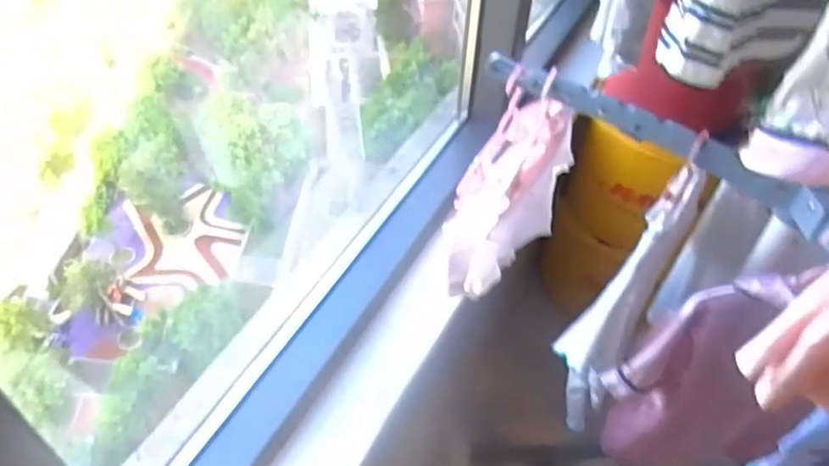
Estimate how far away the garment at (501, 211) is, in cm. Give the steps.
Opposite edges: (541, 100), (473, 298)
Physical size: about 30.1 cm
Apparent size = sqrt((541 - 473)^2 + (298 - 100)^2) = 209 px
Focal length: about 640 px
Distance = focal length * physical size / apparent size = 640 * 30.1 / 209 = 92.2 cm
